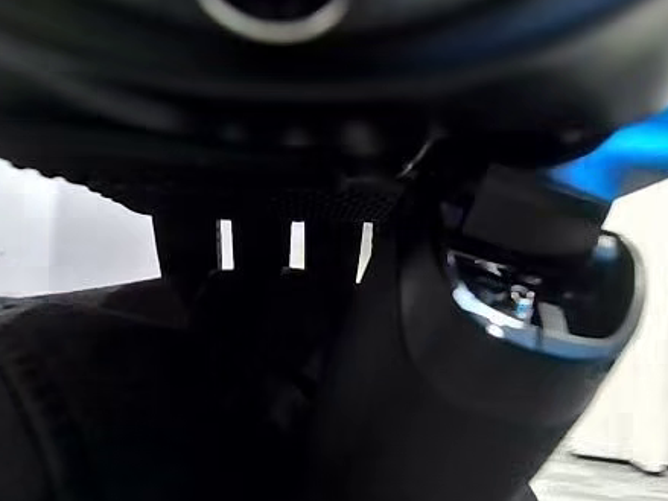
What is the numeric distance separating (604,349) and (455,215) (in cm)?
3.2

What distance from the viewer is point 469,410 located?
0.077m

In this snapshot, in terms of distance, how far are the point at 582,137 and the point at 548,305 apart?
28 mm

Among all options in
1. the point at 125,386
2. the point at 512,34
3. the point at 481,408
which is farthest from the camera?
the point at 125,386

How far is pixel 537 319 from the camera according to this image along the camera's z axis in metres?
0.078

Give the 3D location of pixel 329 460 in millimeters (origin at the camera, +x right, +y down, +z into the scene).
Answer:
(-1, 45, 94)

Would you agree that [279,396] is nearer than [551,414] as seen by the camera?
No

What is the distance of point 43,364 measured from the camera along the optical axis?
10.3 centimetres

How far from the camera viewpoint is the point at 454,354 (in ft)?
0.243

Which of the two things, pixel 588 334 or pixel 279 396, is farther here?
pixel 279 396

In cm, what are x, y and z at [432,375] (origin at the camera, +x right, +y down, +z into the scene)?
(1.7, 2.1, 7.6)

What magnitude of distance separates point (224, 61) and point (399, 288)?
4.4cm

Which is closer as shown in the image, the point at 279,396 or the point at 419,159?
the point at 419,159

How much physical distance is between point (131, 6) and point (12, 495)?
0.094 meters

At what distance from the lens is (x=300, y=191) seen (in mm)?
96

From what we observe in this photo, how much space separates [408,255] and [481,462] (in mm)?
40

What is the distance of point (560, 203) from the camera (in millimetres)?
81

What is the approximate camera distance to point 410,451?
0.275 ft

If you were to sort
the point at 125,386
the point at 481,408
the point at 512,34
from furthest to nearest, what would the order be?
the point at 125,386 → the point at 481,408 → the point at 512,34

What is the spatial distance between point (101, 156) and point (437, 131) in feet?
0.168

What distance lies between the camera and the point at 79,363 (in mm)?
107

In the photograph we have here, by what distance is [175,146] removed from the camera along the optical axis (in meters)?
0.071

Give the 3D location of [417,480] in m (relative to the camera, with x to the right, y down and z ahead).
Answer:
(0.016, 0.045, 0.086)
